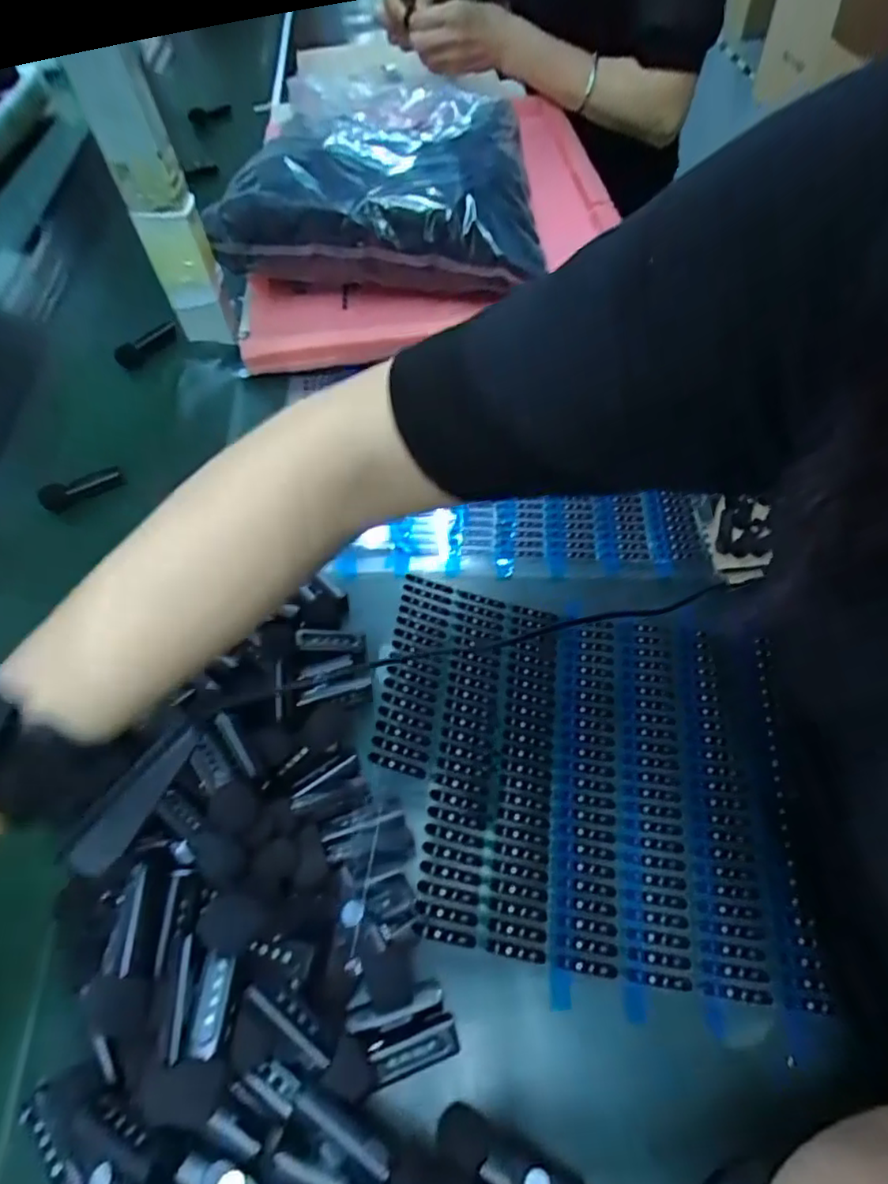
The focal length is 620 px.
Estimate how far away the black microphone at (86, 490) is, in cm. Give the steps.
Opposite edges: (41, 505), (121, 470)
Real size parallel to the image plane ≈ 7.1 cm
Size in pixels = √((121 − 41)² + (505 − 470)²) = 87 px
Distance = focal length × real size ÷ size in pixels = 620 × 7.1 ÷ 87 = 50.6 cm
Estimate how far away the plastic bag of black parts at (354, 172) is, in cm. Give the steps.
Opposite edges: (202, 216), (540, 240)
Real size parallel to the image plane ≈ 30.5 cm
Size in pixels = √((540 − 202)² + (240 − 216)²) = 339 px
Distance = focal length × real size ÷ size in pixels = 620 × 30.5 ÷ 339 = 55.8 cm
